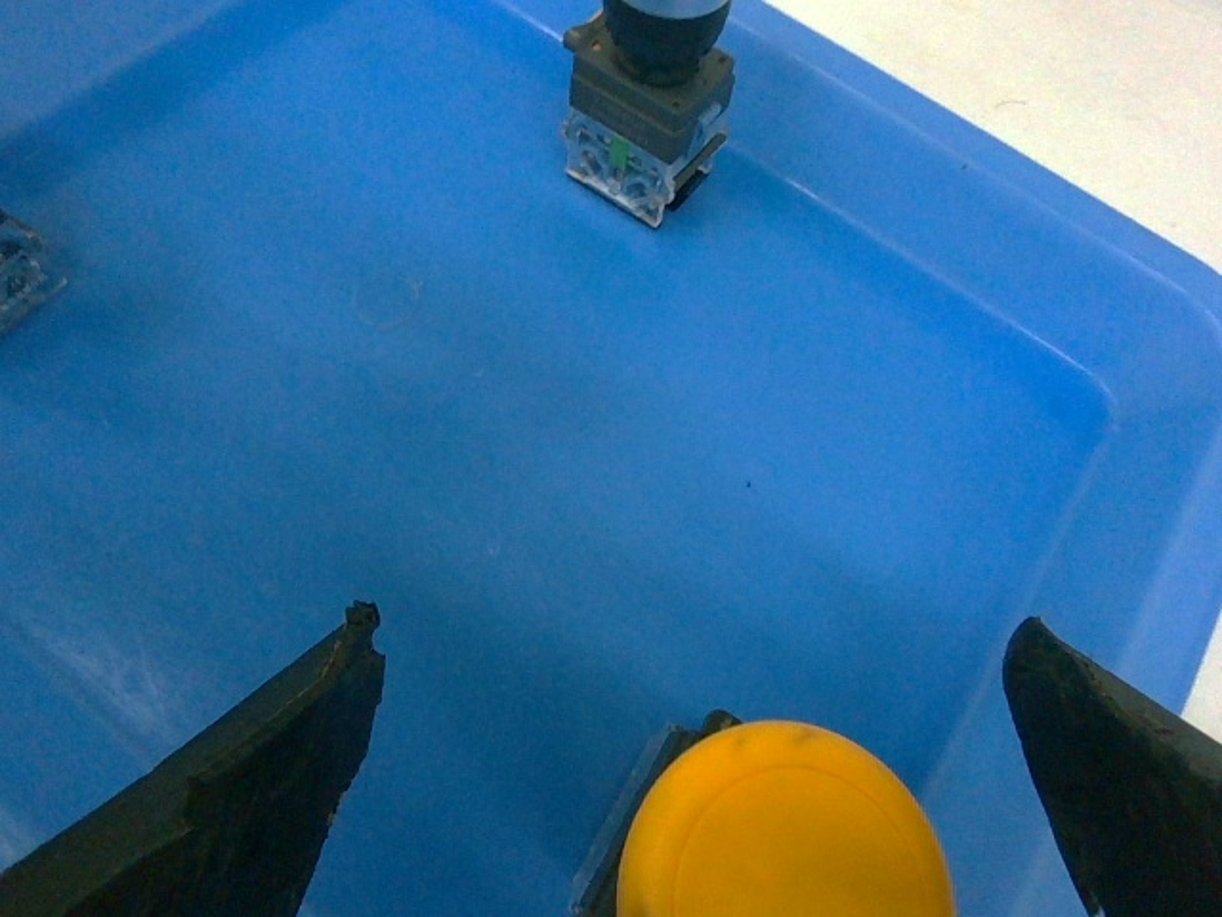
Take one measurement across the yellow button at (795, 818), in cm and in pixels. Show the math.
Physical size: about 3.3 cm
Opposite edges: (634, 818), (927, 818)
Size in pixels = 927 - 634 = 293 px
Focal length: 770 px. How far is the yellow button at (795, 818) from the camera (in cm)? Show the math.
Distance = focal length * physical size / size in pixels = 770 * 3.3 / 293 = 8.7 cm
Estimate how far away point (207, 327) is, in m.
0.185
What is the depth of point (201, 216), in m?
0.198
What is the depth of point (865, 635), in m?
0.173
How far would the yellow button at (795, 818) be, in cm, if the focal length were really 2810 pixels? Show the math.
Distance = focal length * physical size / size in pixels = 2810 * 3.3 / 293 = 31.6 cm
